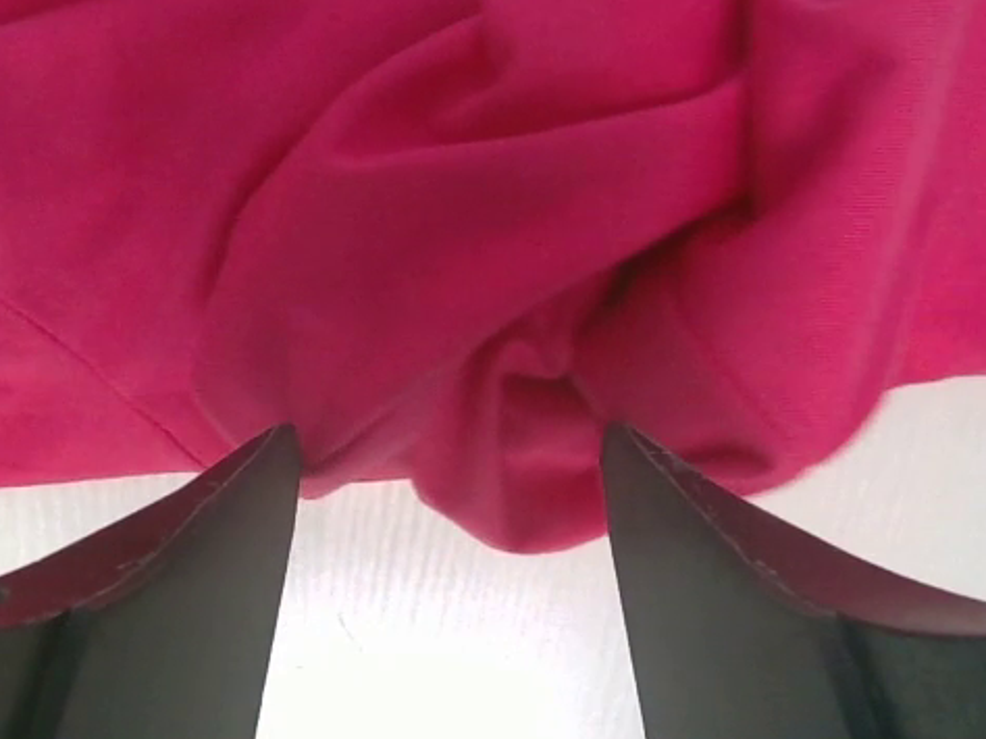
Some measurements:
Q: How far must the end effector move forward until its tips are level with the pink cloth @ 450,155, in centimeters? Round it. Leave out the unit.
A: 3
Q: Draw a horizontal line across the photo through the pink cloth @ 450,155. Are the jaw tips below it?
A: yes
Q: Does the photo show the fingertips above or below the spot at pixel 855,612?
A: above
